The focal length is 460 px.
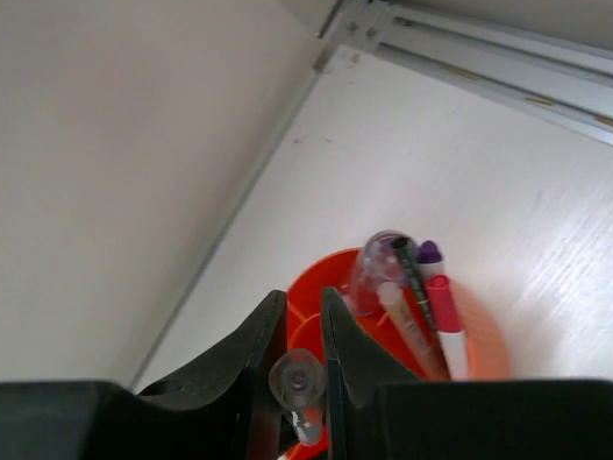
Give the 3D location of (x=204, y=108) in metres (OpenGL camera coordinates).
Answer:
(-0.102, 0.120, -0.463)

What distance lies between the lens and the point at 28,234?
417mm

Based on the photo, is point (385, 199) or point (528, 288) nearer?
point (528, 288)

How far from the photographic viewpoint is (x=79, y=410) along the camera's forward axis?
3.3 cm

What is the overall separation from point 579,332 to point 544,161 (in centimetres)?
12.2

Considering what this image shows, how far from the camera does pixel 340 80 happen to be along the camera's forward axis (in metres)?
0.47

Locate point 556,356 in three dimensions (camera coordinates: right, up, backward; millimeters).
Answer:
(162, -82, -288)

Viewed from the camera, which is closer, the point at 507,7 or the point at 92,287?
the point at 507,7

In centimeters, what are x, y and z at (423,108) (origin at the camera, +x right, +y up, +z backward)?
(10.3, 10.6, -40.2)

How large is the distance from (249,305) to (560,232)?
0.968 ft

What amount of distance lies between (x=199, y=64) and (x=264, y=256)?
0.644 feet

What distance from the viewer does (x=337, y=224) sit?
429 mm

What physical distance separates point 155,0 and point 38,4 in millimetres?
88

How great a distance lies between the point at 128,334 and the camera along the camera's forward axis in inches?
21.15

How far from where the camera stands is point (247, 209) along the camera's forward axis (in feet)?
1.69

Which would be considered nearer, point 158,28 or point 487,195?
point 487,195

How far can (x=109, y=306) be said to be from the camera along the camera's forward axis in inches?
19.83

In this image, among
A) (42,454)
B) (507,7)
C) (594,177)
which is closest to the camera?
(42,454)

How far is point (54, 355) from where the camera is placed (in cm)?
49.1

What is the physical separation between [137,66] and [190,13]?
67mm

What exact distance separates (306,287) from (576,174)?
201 millimetres

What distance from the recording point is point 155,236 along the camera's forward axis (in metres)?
0.50

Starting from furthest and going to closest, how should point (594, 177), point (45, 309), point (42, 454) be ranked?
point (45, 309) > point (594, 177) > point (42, 454)
